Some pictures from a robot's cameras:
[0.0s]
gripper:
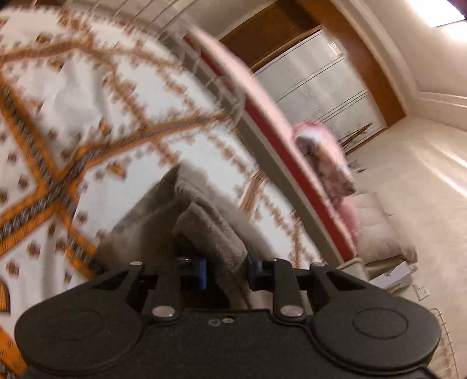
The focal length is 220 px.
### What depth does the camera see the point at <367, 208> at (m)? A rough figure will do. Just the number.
1.7

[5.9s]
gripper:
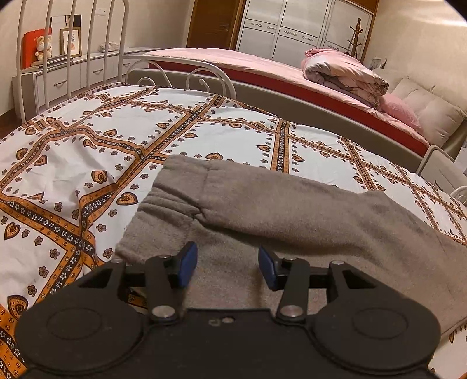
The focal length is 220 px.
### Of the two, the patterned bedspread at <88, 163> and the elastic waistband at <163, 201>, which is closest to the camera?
elastic waistband

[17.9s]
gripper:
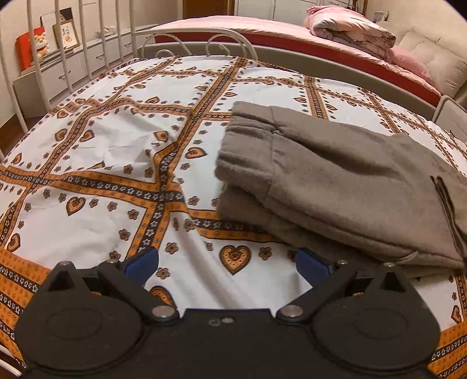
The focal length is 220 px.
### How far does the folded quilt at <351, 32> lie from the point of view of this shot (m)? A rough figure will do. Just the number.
0.8

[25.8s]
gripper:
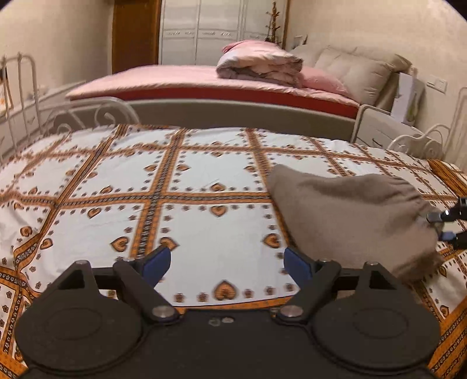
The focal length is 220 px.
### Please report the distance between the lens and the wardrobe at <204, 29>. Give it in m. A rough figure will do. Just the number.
2.8

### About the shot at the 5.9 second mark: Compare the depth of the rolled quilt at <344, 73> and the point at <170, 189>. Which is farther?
rolled quilt at <344, 73>

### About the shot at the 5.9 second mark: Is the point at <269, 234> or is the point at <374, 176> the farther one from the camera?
point at <374, 176>

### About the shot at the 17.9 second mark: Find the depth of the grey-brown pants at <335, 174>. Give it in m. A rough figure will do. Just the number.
0.2

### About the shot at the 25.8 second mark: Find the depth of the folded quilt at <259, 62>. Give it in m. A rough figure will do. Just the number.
1.1

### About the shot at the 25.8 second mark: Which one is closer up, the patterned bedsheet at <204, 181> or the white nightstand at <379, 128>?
patterned bedsheet

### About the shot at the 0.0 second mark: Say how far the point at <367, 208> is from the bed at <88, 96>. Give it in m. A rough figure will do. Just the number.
2.1

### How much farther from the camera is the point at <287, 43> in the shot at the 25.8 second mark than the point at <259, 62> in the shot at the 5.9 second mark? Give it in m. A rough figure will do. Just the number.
1.6

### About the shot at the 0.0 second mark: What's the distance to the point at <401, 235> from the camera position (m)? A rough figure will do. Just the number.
1.3

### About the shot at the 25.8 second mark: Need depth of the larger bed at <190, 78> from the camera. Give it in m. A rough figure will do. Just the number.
1.1

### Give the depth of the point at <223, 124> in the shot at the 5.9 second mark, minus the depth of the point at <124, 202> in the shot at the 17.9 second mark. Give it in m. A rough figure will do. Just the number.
0.2

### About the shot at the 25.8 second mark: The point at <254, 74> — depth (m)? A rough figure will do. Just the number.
1.2

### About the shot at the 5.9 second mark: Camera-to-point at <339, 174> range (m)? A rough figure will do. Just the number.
0.4

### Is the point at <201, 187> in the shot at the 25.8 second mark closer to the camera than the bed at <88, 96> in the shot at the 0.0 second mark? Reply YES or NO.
NO

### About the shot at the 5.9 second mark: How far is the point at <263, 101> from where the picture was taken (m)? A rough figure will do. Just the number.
1.0

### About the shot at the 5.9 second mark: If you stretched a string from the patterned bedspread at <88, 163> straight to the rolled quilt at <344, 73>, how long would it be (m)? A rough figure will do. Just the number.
1.3

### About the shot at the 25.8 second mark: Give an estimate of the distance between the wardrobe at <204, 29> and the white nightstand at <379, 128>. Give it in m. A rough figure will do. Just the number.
3.3

